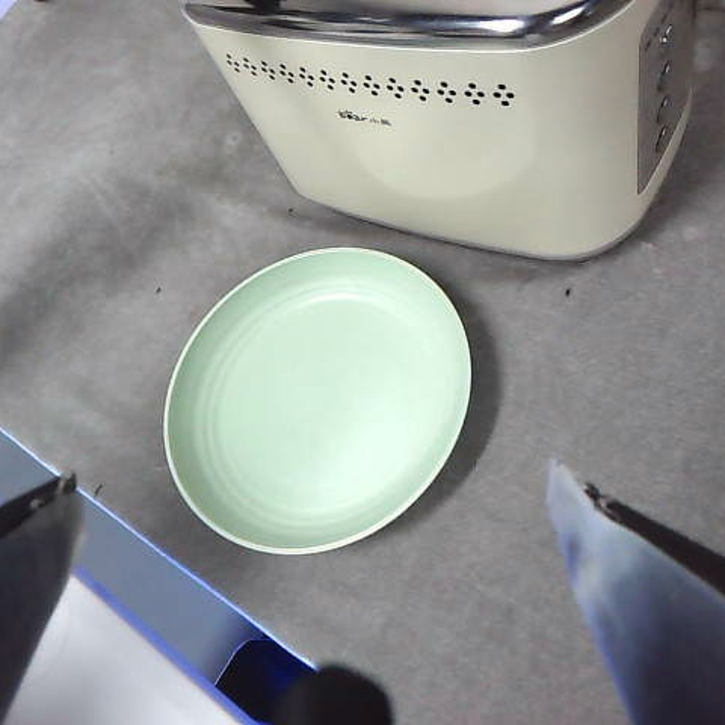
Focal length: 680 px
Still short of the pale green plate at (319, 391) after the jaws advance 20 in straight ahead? No
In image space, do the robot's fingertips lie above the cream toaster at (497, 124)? No
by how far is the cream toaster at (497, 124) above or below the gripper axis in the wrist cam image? Up 2.4 in
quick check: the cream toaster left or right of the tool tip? Right
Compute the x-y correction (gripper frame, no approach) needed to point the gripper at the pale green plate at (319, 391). Left 0.1 in, down 4.0 in
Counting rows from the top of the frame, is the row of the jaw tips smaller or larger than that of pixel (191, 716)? Smaller
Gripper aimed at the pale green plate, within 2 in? No
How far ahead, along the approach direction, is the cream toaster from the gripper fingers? Approx. 8.4 in
